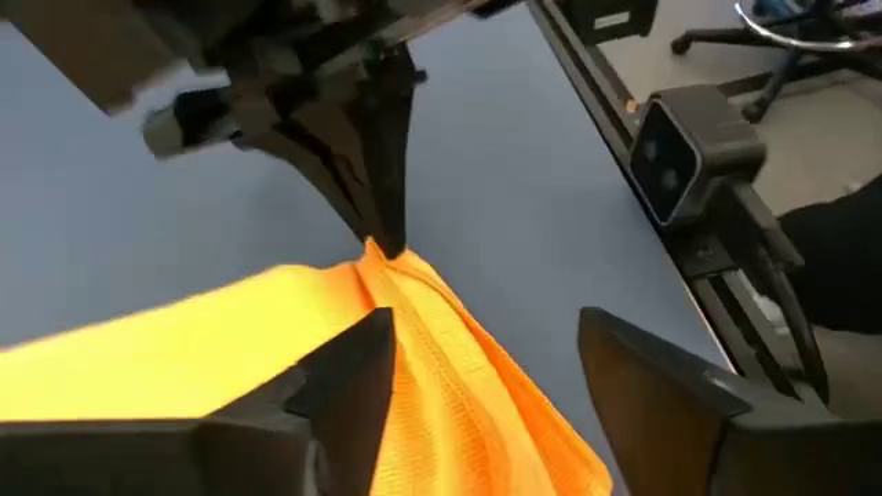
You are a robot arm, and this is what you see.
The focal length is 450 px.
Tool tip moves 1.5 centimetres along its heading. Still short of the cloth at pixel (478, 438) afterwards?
Yes.
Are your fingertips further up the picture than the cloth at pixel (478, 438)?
Yes.
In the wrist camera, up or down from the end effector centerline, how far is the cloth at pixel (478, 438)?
Down 6.6 centimetres.
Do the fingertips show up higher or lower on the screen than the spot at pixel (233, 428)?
Higher.
